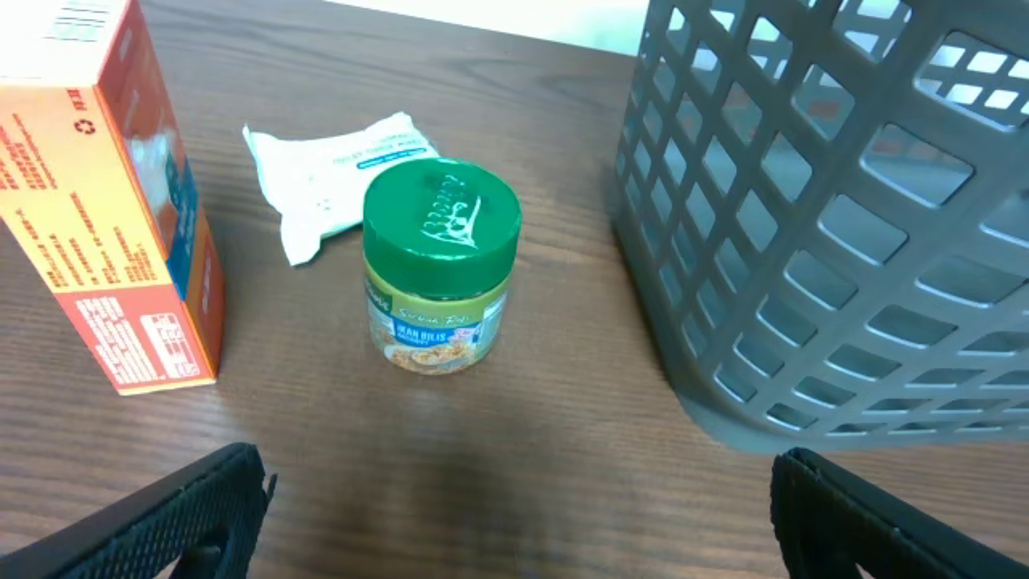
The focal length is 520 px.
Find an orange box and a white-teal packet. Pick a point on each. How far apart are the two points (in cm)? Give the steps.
Orange box: pixel (111, 209), depth ≈ 16.1 cm
White-teal packet: pixel (336, 161), depth ≈ 29.5 cm
Gap in the image plane ≈ 5.4 cm
Depth gap = 29.5 - 16.1 = 13.4 cm
Straight-line distance = √(gap in the image plane² + depth gap²) = √(5.4² + 13.4²) = 14.4 cm
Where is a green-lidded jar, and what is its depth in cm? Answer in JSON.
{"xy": [441, 264], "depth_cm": 19.8}
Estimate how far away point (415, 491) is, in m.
0.217
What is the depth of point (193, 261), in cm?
21.6
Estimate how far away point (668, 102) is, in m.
0.250
